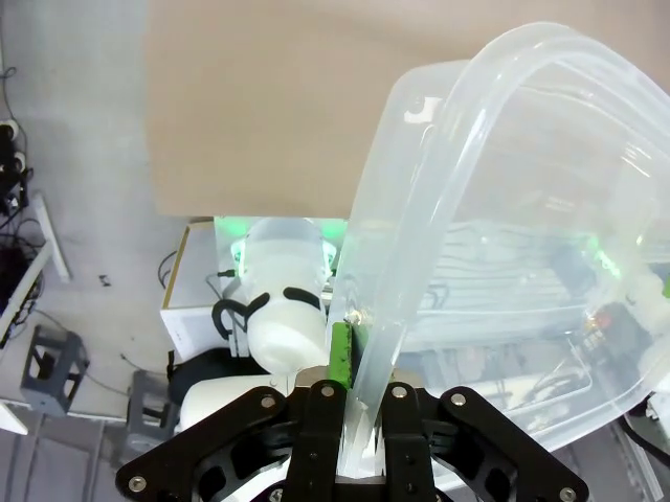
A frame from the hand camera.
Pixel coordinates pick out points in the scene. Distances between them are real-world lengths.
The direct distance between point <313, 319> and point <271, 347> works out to 6.6 cm.
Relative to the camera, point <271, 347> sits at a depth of 46.3 cm.
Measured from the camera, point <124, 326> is 181.3 cm away.
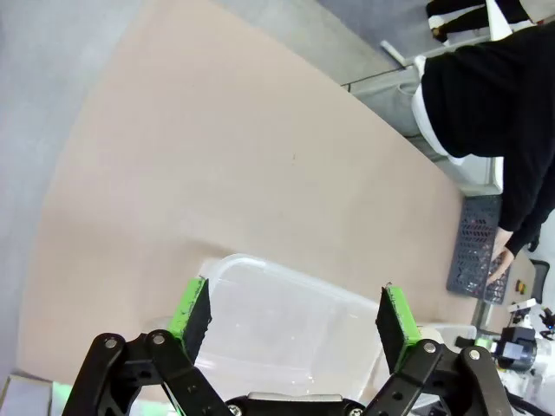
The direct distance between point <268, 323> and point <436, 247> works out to 58.1 cm.
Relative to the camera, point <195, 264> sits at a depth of 43.5 cm.
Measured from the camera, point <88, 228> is 35.1 cm away.
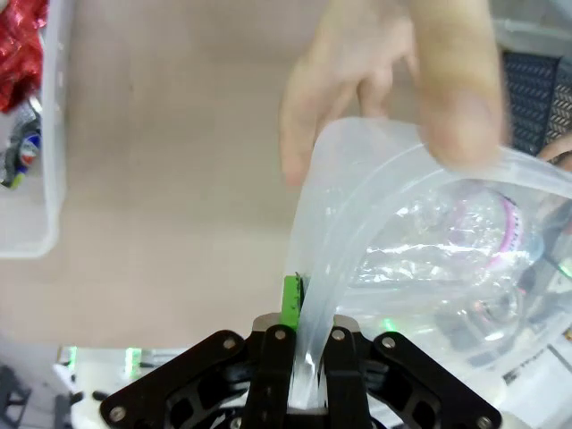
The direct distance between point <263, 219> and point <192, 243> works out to 10.3 cm.
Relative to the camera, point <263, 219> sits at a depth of 44.4 cm.
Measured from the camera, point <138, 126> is 33.5 cm away.
